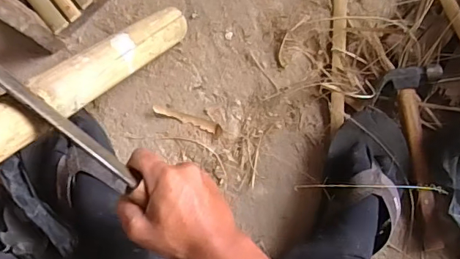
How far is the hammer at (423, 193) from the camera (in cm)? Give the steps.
Edges: (423, 66), (421, 248)
Actual size across the line of sight ≈ 24.1 cm
Size in the image = sqrt((423 - 421)^2 + (248 - 66)^2) = 182 px
Focal length ≈ 460 px
Depth = focal length * actual size / size in the image = 460 * 24.1 / 182 = 60.9 cm
